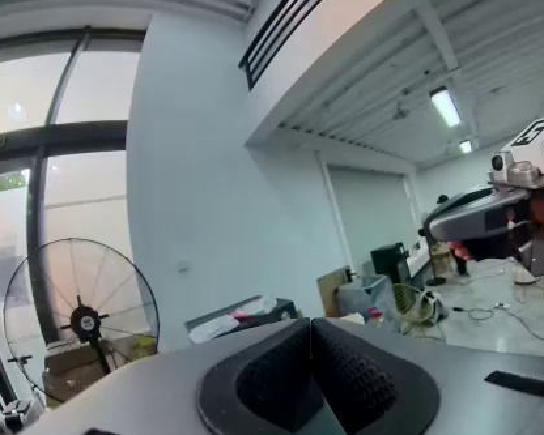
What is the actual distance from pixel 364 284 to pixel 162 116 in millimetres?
3047

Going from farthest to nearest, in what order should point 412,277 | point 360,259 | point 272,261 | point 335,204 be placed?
1. point 412,277
2. point 360,259
3. point 335,204
4. point 272,261

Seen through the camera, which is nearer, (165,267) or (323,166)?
(165,267)

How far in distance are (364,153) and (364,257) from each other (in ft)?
6.769

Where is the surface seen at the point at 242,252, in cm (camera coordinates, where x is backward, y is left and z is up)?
(-188.9, 28.5, -33.6)

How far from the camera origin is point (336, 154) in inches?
119.13

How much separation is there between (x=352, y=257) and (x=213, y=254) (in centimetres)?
227.6

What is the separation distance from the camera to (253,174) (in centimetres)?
216.0

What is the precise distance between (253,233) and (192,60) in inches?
86.84

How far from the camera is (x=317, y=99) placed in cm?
202.0

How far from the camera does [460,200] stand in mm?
166

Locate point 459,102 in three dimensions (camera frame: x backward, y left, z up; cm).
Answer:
(-195.1, -276.0, 182.5)

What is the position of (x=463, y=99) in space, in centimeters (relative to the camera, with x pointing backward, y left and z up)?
(-188.3, -278.4, 184.7)

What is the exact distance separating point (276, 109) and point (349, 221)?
2.278 m

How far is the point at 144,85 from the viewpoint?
5.491ft

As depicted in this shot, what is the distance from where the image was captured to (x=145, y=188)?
1549 millimetres

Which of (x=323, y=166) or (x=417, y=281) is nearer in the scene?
(x=323, y=166)

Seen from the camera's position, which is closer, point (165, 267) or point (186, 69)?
point (165, 267)

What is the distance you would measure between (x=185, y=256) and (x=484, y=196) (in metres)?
1.785

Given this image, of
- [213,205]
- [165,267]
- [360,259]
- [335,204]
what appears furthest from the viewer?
[360,259]

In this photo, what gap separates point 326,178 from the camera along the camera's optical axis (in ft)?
9.224

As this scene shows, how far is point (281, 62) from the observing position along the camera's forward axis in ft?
4.898

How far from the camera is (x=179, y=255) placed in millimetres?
1587
